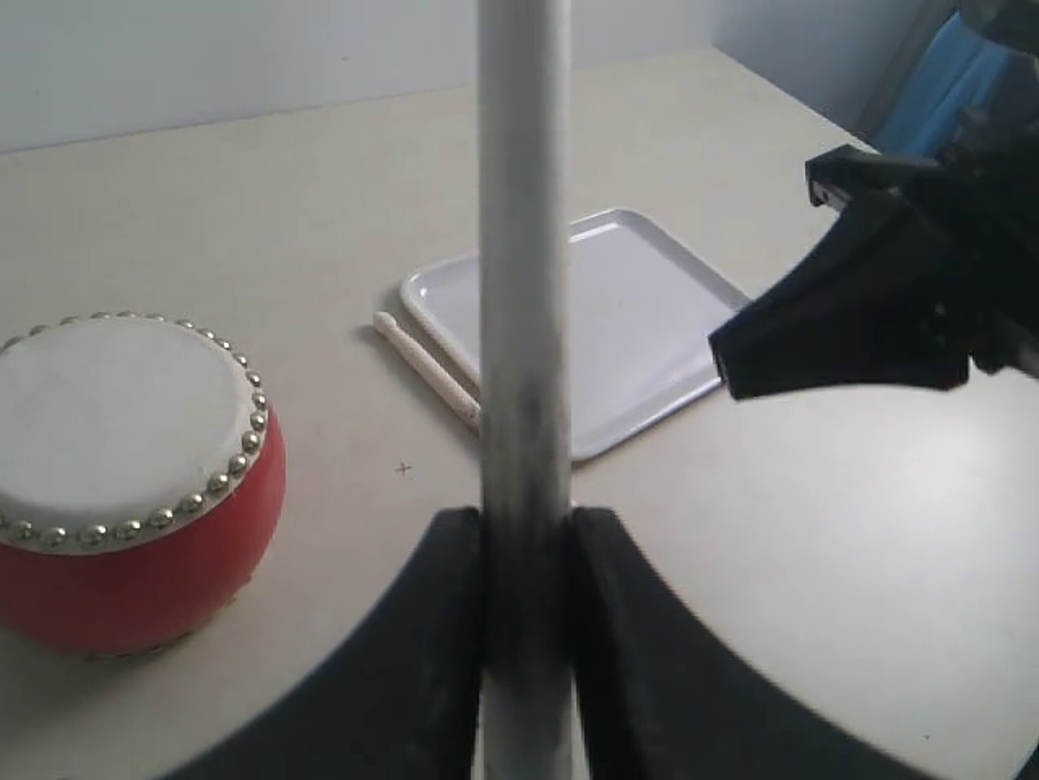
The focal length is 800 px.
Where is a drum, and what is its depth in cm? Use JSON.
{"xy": [142, 447], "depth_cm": 31.3}
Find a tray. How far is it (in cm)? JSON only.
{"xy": [646, 301], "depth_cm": 62.5}
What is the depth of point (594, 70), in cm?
92.4
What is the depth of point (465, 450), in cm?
48.2
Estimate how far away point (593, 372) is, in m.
0.55
